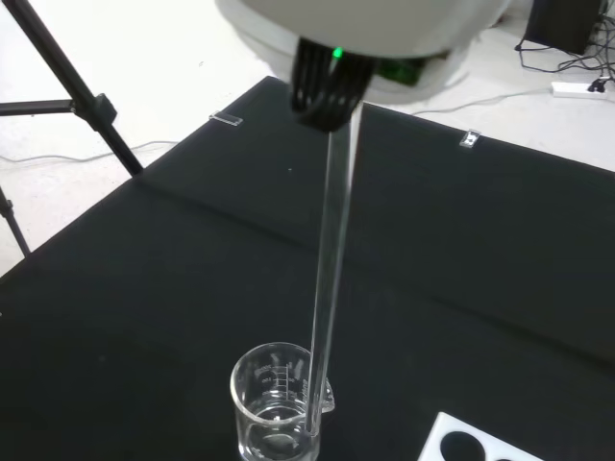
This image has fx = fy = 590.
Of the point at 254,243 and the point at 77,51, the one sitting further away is the point at 77,51.
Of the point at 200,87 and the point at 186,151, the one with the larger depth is the point at 200,87.
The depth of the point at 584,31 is 2.75 m.
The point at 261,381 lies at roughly 0.46 m from the camera.
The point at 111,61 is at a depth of 2.55 m.
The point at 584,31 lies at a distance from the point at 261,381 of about 2.84 m.
